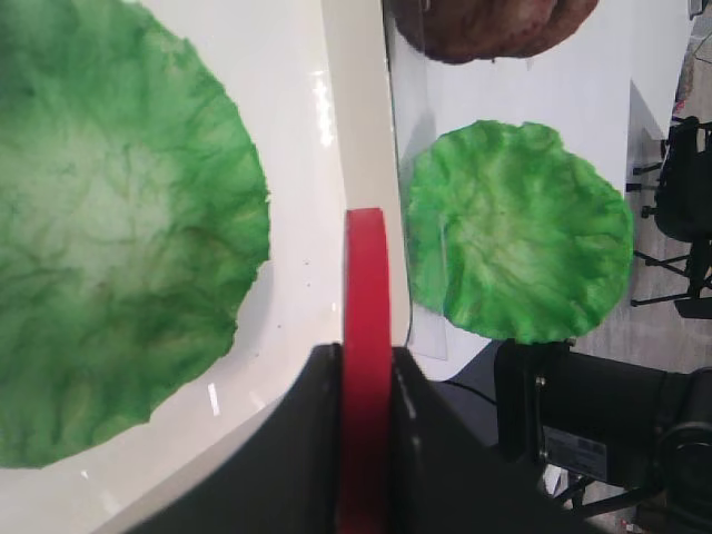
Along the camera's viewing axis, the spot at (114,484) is 17.6 cm out.
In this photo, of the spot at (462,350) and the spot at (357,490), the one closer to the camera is the spot at (357,490).
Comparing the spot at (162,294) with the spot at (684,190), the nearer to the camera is the spot at (162,294).
